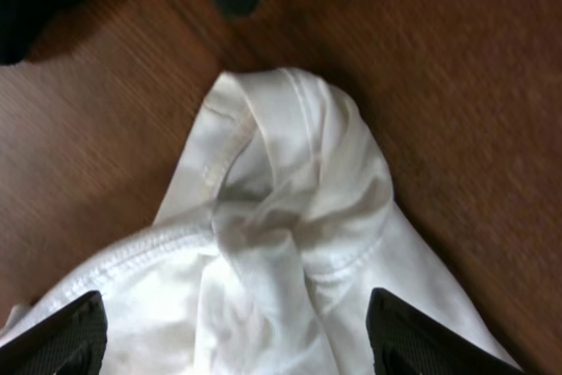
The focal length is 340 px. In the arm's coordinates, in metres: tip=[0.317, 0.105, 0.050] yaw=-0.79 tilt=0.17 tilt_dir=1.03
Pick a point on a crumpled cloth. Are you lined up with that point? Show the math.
Crumpled cloth: at (290, 208)
Where the gripper would land: (241, 244)
Offset right in the picture ≈ 0.020 m
Offset up in the picture ≈ 0.010 m
Picture right, in the arm's axes = (cos(yaw), sin(yaw)) = (cos(-0.79), sin(-0.79)) = (0.704, -0.710)
Picture up, in the arm's axes = (-sin(yaw), cos(yaw)) = (0.710, 0.704)
Move = offset right × picture right + offset up × picture up = 0.020 × (0.704, -0.710) + 0.010 × (0.710, 0.704) = (0.021, -0.007) m
Target = tip + move = (0.317, 0.105) + (0.021, -0.007) = (0.338, 0.098) m
Distance to move = √(0.021² + (-0.007)²) = 0.022 m
Lined up (within 0.02 m)? 0.022 ≥ 0.02, so no
